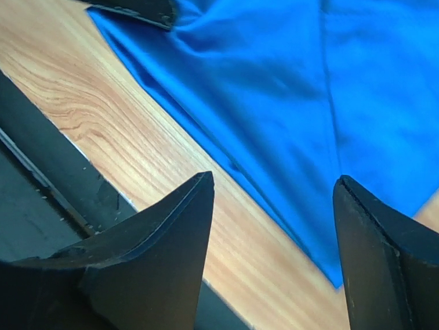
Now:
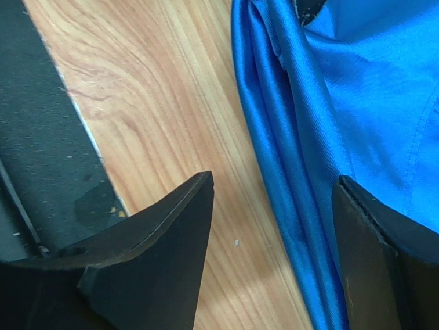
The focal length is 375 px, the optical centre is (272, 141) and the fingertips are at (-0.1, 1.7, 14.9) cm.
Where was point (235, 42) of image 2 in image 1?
[126, 65]
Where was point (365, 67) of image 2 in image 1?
[235, 22]
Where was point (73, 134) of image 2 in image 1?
[73, 152]
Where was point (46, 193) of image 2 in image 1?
[80, 192]
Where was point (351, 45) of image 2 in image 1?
[208, 13]
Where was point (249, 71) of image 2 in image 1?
[144, 78]
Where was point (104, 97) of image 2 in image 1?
[79, 125]
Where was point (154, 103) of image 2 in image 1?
[106, 115]
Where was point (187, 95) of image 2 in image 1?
[123, 101]
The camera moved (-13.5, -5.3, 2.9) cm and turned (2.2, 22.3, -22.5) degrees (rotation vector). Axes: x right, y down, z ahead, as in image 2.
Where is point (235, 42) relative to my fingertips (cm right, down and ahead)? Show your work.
Match in image 1: (126, 65)
Lens distortion: small
Corrected for the turn = (126, 65) rotated by (-2.2, -22.3, 22.5) degrees = (-23, -33)
Disparity in x = -23 - 235 = -258 px
Pixels from centre = -23 - 272 = -295 px
Depth = (focal length * move right - pixels from centre * move ahead) / disparity = (375 * (-13.5) - (-295) * 2.9) / (-258) = (-5062.5 - (-855.5)) / (-258) = -4207 / (-258) = 16.3 cm
Right of the camera = (x - centre x) * depth / focal length = (235 - 272) * 16.3 / 375 = -1.6 cm
Down from the camera = (y - centre y) * depth / focal length = (42 - 141) * 16.3 / 375 = -4.3 cm
Offset = (right, down, depth) - fingertips = (-1.6, -4.3, 16.3) - (-0.1, 1.7, 14.9) = (-1.5, -6.0, 1.4) cm
Between the fingers? no
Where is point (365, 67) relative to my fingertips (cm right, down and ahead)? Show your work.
Match in image 1: (235, 22)
Lens distortion: small
Corrected for the turn = (235, 22) rotated by (-2.2, -22.3, 22.5) degrees = (132, -9)
Disparity in x = 132 - 365 = -233 px
Pixels from centre = 132 - 272 = -140 px
Depth = (focal length * move right - pixels from centre * move ahead) / disparity = (375 * (-13.5) - (-140) * 2.9) / (-233) = (-5062.5 - (-406)) / (-233) = -4656.5 / (-233) = 20.0 cm
Right of the camera = (x - centre x) * depth / focal length = (365 - 272) * 20.0 / 375 = 5.0 cm
Down from the camera = (y - centre y) * depth / focal length = (67 - 141) * 20.0 / 375 = -3.9 cm
Offset = (right, down, depth) - fingertips = (5.0, -3.9, 20.0) - (-0.1, 1.7, 14.9) = (5.1, -5.6, 5.1) cm
Between the fingers? no
